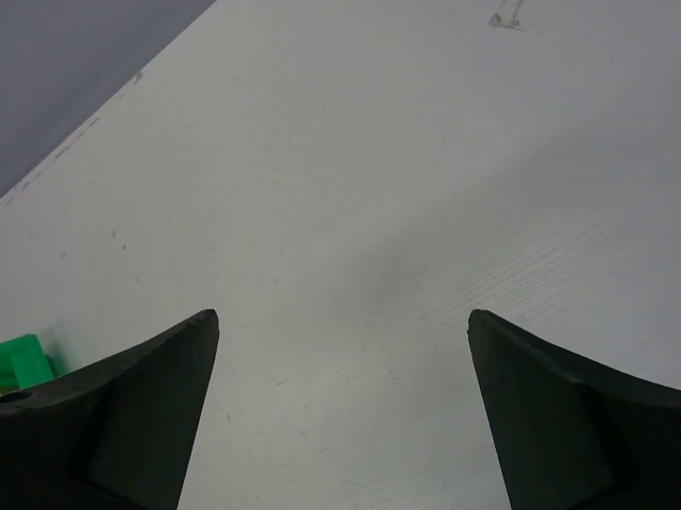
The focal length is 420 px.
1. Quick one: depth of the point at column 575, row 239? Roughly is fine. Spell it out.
Twenty-seven centimetres
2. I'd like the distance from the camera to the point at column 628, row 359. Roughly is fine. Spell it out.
Twenty-five centimetres
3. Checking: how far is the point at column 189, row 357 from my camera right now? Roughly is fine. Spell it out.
Twelve centimetres
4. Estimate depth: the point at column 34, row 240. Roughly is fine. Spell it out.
Fifty-two centimetres
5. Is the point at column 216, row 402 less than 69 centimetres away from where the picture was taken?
Yes
